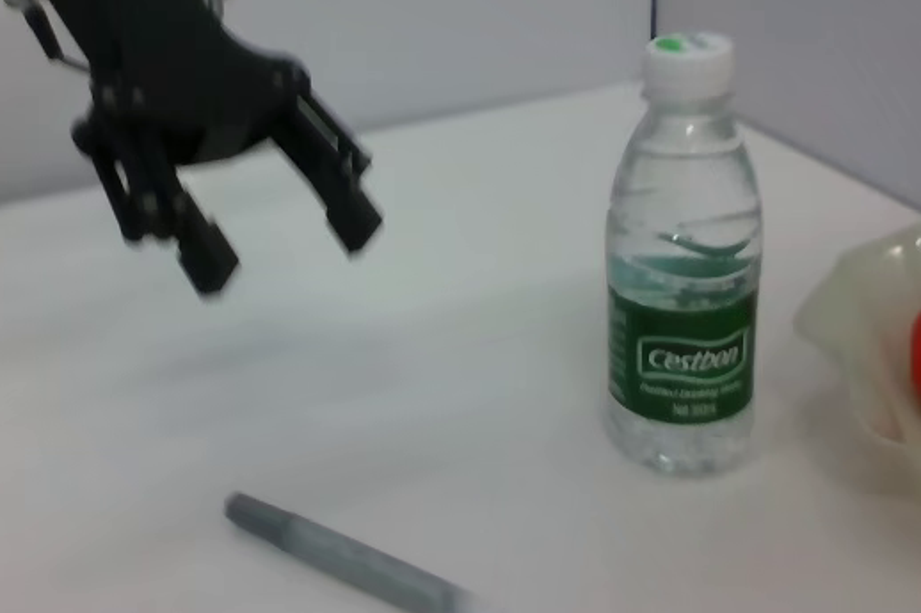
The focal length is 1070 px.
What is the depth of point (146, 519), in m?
0.467
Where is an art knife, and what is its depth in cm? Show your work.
Location: (356, 569)
Edge pixels: (354, 587), (373, 547)
Span in pixels = √((373 - 354)² + (587 - 547)²) = 44 px
True span ≈ 1.7 cm
Distance from the camera = focal length · true span / span in pixels = 1070 · 1.7 / 44 = 41.3 cm
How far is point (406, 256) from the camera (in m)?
0.671
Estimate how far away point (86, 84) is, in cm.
80.7
